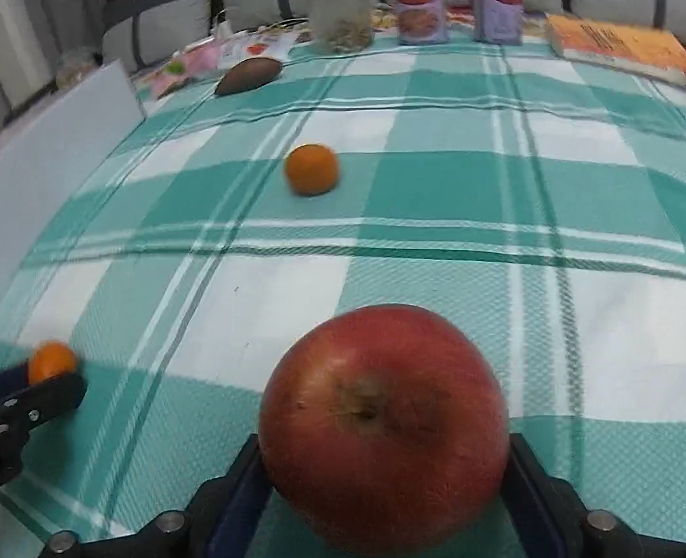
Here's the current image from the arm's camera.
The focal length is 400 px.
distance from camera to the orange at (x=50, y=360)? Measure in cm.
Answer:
16.5
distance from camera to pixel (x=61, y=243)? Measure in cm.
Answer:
29.5
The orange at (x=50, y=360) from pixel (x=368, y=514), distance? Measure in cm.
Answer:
18.2
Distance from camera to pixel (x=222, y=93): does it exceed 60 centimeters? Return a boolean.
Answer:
False
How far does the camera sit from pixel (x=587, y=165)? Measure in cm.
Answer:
21.7
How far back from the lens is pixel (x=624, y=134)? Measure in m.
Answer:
0.241
